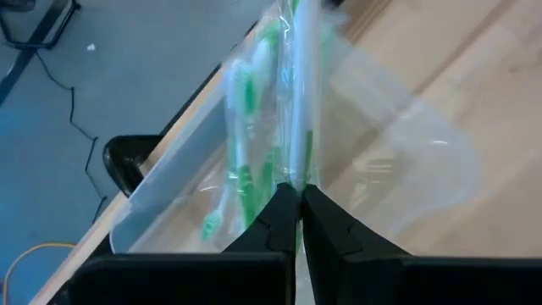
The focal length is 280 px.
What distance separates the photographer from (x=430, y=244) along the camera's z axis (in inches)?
8.36

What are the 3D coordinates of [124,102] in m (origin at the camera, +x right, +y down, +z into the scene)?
(-0.678, -0.238, 1.250)

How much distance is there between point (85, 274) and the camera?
0.115 feet

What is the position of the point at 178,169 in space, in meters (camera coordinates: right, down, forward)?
(-0.079, 0.013, 0.231)

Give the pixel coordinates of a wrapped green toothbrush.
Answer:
[295, 110]

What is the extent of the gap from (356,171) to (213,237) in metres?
0.13

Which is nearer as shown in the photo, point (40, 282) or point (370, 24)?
point (370, 24)

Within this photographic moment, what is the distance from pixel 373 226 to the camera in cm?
22.1

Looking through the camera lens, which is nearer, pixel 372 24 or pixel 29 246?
pixel 372 24

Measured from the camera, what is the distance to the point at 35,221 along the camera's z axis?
1408 millimetres

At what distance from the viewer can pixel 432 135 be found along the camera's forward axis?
20.9cm

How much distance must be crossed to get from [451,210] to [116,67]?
1419 mm

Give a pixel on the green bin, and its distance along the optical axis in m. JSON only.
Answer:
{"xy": [161, 195], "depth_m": 0.236}

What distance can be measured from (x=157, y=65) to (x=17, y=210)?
3.645ft

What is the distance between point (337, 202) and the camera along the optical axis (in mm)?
226

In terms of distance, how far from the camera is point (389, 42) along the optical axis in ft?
0.70

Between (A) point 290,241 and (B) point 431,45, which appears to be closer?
(A) point 290,241

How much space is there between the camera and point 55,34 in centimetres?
129.1

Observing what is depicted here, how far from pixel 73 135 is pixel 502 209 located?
5.279ft
